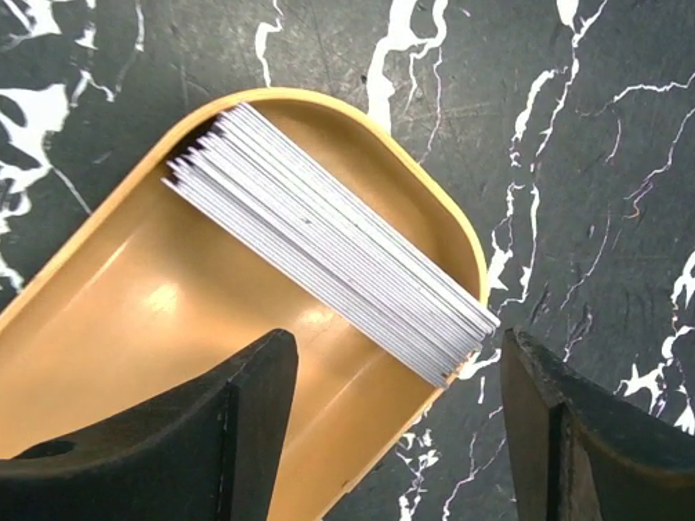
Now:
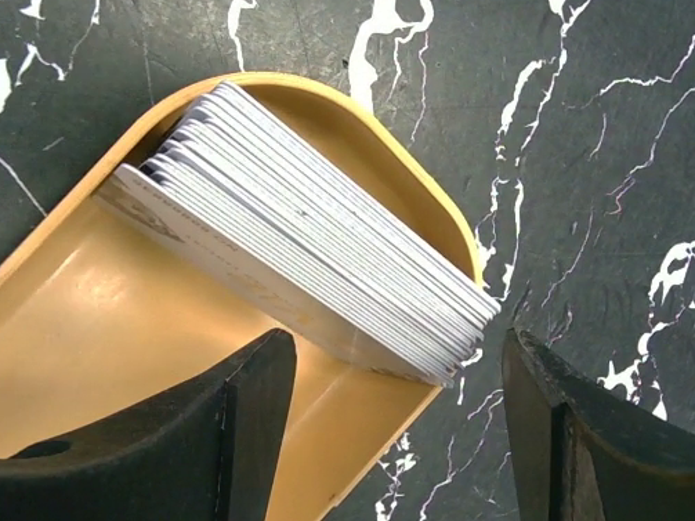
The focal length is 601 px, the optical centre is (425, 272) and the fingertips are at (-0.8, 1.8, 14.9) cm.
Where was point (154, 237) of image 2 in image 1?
[185, 239]
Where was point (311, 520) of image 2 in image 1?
[319, 513]
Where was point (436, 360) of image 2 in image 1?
[430, 361]
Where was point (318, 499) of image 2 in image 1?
[331, 492]
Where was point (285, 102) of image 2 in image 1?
[303, 116]
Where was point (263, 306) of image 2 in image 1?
[287, 302]
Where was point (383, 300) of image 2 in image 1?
[378, 303]
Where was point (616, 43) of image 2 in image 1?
[629, 51]
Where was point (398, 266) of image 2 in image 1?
[393, 271]
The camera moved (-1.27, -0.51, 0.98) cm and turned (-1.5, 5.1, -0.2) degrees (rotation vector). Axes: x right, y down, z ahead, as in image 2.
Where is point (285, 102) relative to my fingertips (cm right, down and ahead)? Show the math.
Match in image 1: (303, 116)
Lens distortion: small
Corrected for the turn = (303, 116) rotated by (1.5, -5.1, 0.2) degrees = (246, 95)
Parallax in x = 246 − 285 = -39 px
Pixels from centre = 246 − 425 = -179 px
Depth = (focal length × move right − pixels from centre × move ahead) ÷ parallax = (601 × (-1.27) − (-179) × 0.98) ÷ (-39) = (-763.27 − (-175.42)) ÷ (-39) = -587.85 ÷ (-39) = 15.1 cm
Right of the camera = (x − centre x) × depth ÷ focal length = (285 − 425) × 15.1 ÷ 601 = -3.5 cm
Down from the camera = (y − centre y) × depth ÷ focal length = (102 − 272) × 15.1 ÷ 601 = -4.3 cm
From the fingertips = (right, down, depth) − fingertips = (-3.5, -4.3, 15.1) − (-0.8, 1.8, 14.9) = (-2.7, -6.1, 0.2) cm
Between the fingers? no
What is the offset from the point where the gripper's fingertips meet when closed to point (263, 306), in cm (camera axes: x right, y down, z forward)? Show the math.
Match in image 1: (287, 302)
Lens distortion: small
Corrected for the turn = (287, 302) rotated by (1.5, -5.1, 0.2) degrees = (229, 286)
Parallax in x = 229 − 263 = -34 px
Pixels from centre = 229 − 425 = -196 px
Depth = (focal length × move right − pixels from centre × move ahead) ÷ parallax = (601 × (-1.27) − (-196) × 0.98) ÷ (-34) = (-763.27 − (-192.08)) ÷ (-34) = -571.19 ÷ (-34) = 16.8 cm
Right of the camera = (x − centre x) × depth ÷ focal length = (263 − 425) × 16.8 ÷ 601 = -4.5 cm
Down from the camera = (y − centre y) × depth ÷ focal length = (306 − 272) × 16.8 ÷ 601 = 1.0 cm
From the fingertips = (right, down, depth) − fingertips = (-4.5, 1.0, 16.8) − (-0.8, 1.8, 14.9) = (-3.7, -0.8, 1.9) cm
Between the fingers? no
